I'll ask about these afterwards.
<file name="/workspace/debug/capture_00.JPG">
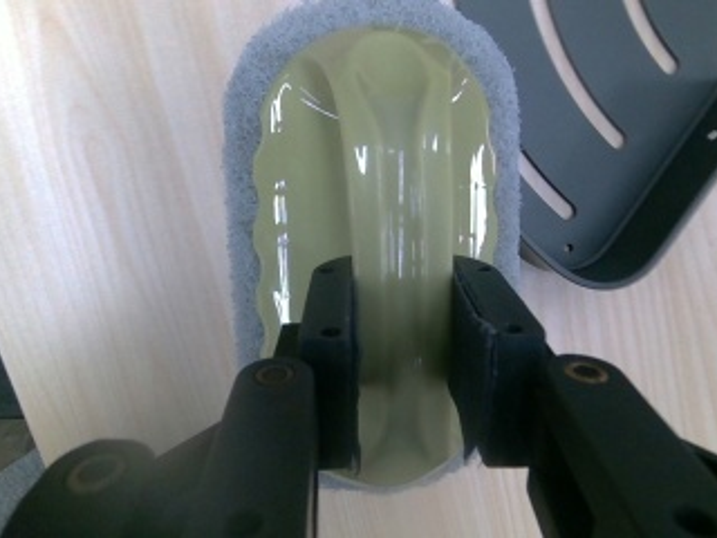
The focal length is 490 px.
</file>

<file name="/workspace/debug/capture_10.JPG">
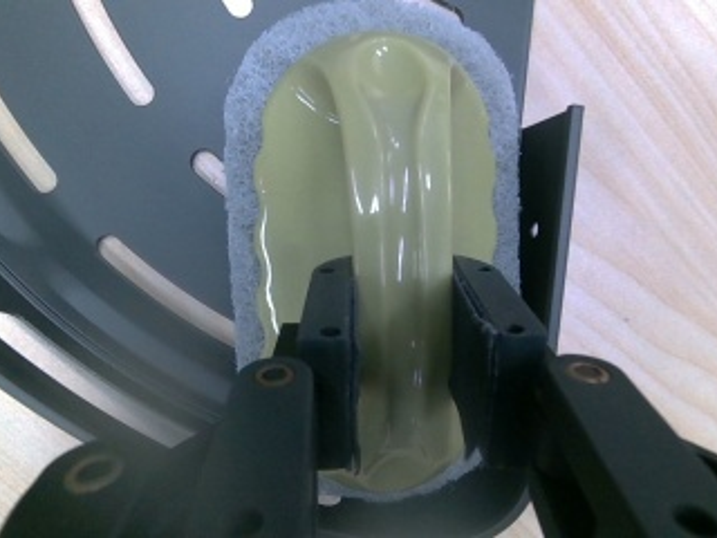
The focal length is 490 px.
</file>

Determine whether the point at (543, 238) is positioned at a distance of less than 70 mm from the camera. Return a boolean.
False
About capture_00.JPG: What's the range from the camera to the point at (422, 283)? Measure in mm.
Around 93 mm.
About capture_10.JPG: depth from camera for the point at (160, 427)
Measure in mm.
Around 162 mm.
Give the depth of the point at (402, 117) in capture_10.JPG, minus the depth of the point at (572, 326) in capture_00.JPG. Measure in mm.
-155 mm.
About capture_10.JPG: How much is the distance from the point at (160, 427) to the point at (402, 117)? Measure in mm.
Around 131 mm.
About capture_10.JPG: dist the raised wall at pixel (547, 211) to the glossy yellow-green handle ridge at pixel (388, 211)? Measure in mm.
Around 55 mm.
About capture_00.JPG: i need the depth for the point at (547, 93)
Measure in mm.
Around 223 mm.
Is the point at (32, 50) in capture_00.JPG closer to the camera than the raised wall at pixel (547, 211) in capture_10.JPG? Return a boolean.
False
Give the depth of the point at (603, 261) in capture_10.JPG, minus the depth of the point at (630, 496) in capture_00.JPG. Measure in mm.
119 mm.
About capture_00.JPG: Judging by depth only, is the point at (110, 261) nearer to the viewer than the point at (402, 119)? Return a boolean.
False
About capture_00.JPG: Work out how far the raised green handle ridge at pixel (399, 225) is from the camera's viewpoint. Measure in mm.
Around 91 mm.
